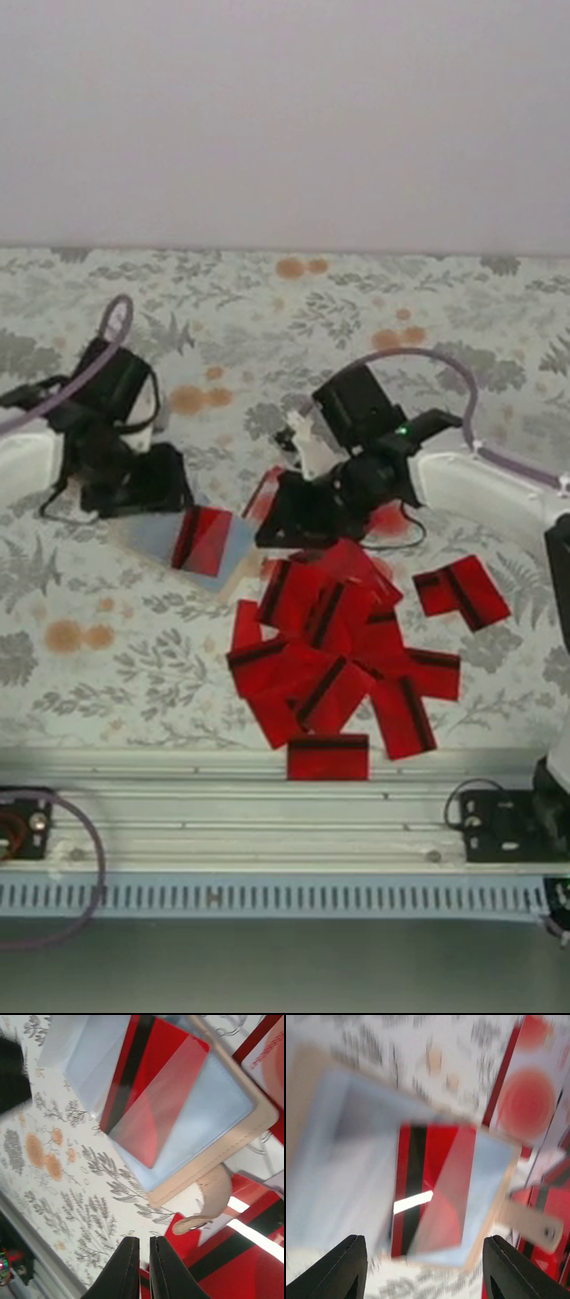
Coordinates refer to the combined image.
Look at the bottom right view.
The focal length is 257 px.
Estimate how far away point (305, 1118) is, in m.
0.14
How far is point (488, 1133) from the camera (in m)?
0.18
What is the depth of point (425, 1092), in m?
0.16
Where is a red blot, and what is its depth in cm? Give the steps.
Position in the image: (528, 1095)
Opposite edges: (522, 1139), (532, 1066)
Span in the image = √((532 - 522)² + (1139 - 1066)²) = 74 px
Physical span ≈ 5.3 cm
Distance from the camera = focal length × physical span / span in the image = 257 × 5.3 / 74 = 18.4 cm
